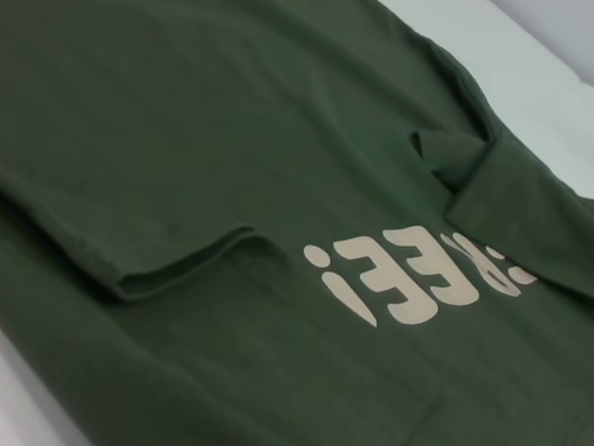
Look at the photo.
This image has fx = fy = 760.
Please report the distance between the lens and the spot at pixel (380,15). Report lengths in centimetres. Return JSON. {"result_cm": 67.8}
Any idea how far the spot at pixel (406,259) is from the spot at pixel (275,344) (centimetres)? Return JSON. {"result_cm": 11.9}
Relative to the spot at pixel (406,259), how far back does the spot at pixel (568,157) sit (centimetres)? Return JSON. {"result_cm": 26.6}
Could you estimate how far the spot at pixel (123,373) is from the camera (centimetres)? Return JSON. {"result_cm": 22.9}
